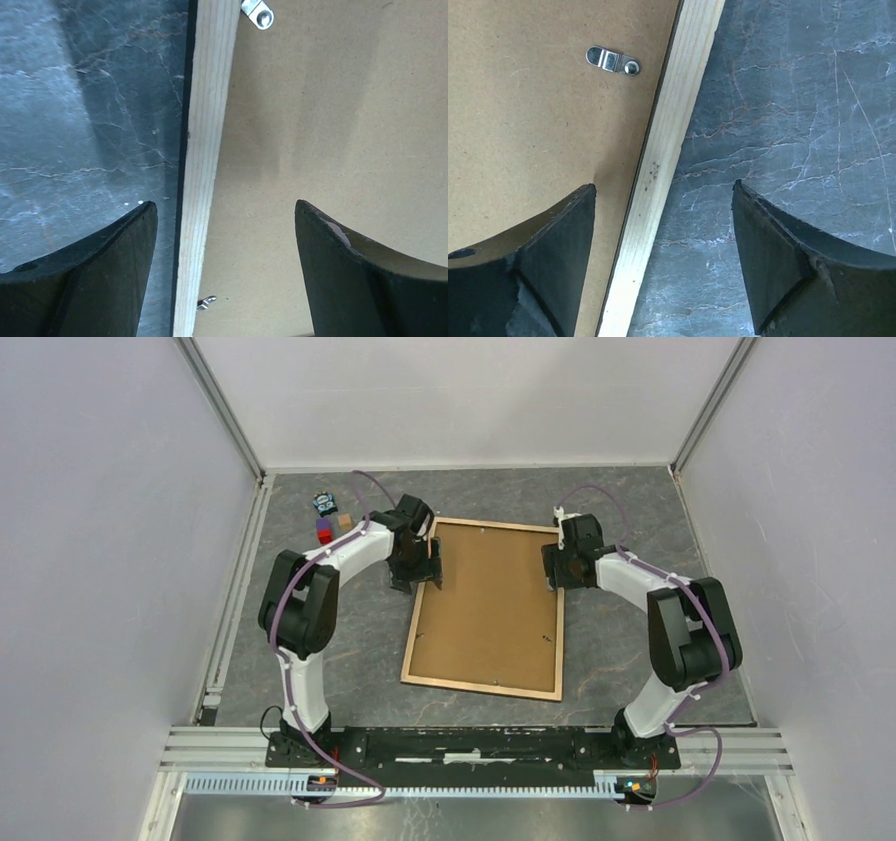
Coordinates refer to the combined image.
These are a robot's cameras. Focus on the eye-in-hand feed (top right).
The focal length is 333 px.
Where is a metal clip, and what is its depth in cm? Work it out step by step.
Position in the image: (612, 59)
Opposite edges: (586, 52), (639, 70)
Apparent span = √((639 − 586)² + (70 − 52)²) = 56 px
True span ≈ 2.3 cm
Depth = focal length × true span ÷ apparent span = 333 × 2.3 ÷ 56 = 13.7 cm
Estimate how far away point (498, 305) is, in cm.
6.3
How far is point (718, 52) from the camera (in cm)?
15.0
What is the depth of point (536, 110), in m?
0.146
